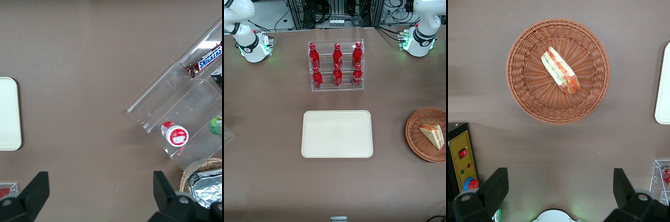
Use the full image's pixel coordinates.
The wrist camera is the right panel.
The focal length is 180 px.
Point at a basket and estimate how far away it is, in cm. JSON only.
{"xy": [525, 92], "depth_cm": 54.9}
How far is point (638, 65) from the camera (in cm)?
55.5
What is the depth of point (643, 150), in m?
0.633
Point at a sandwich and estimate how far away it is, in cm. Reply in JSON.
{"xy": [560, 71], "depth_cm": 44.8}
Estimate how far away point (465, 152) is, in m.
0.572
